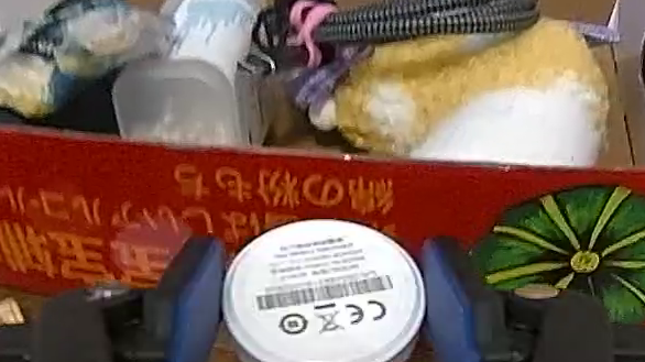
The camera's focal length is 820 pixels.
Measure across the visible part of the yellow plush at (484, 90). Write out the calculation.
True span: about 10.0 cm
Edge pixels: (336, 87), (607, 93)
Span in pixels = sqrt((607 - 336)^2 + (93 - 87)^2) = 271 px
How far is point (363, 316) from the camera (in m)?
0.129
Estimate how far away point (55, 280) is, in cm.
25.1
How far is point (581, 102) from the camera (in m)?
0.257
